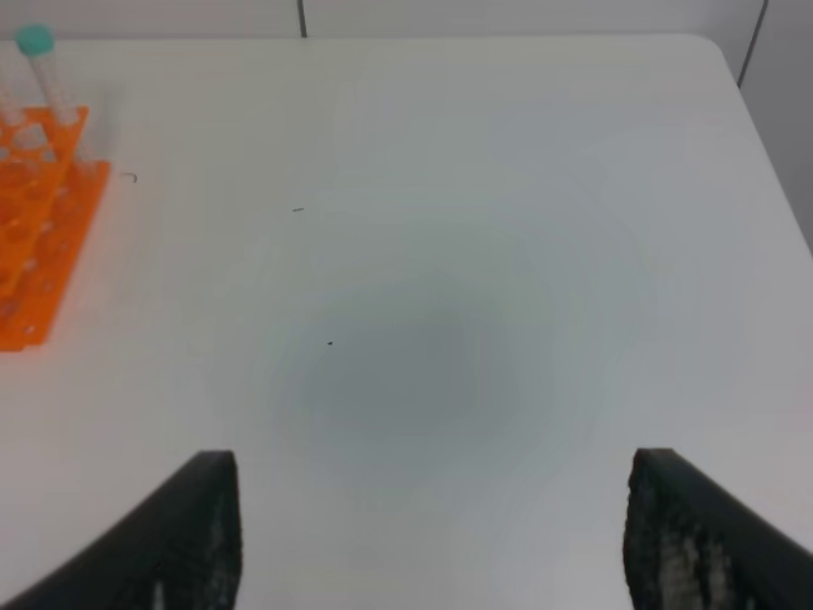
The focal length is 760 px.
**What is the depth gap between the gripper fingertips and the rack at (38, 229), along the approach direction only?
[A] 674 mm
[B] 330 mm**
[B]

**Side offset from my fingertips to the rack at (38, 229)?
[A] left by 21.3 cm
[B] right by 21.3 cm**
[A]

